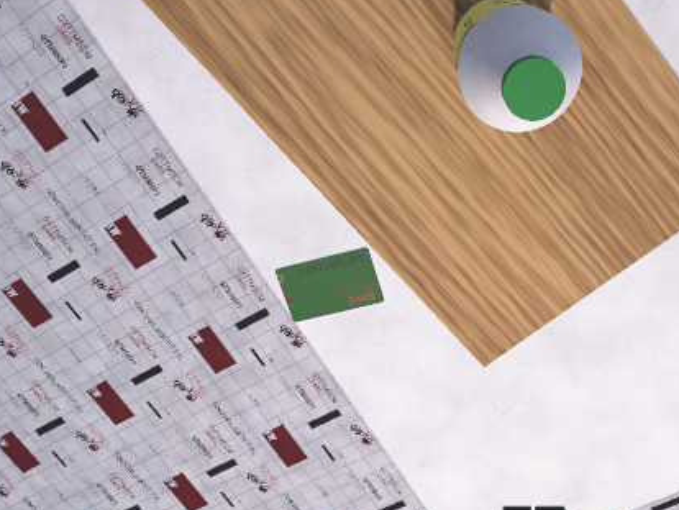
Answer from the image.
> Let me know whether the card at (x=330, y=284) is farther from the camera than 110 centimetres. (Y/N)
N.
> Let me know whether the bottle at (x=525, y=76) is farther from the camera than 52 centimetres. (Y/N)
N.
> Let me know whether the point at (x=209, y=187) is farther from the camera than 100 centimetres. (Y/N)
N.
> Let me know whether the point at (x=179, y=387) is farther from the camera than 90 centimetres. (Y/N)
Y.
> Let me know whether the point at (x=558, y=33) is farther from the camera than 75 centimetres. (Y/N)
N.
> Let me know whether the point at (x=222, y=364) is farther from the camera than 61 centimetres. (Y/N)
Y.
